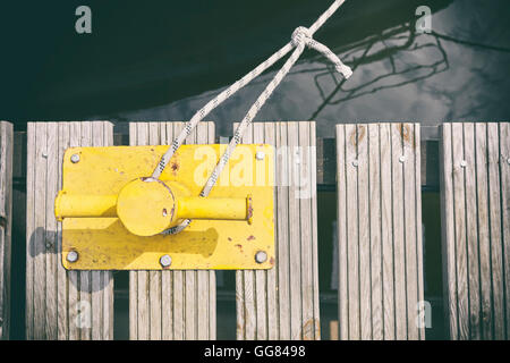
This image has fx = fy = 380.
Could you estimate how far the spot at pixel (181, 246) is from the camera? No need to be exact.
60 centimetres
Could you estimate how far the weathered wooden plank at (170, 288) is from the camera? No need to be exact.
66 centimetres
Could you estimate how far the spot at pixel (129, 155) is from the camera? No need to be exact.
61 centimetres
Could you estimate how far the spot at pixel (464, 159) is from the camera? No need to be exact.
66 centimetres
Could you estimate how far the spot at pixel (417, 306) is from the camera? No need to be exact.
65 centimetres
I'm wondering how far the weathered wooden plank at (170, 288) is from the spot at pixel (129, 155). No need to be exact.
24 centimetres
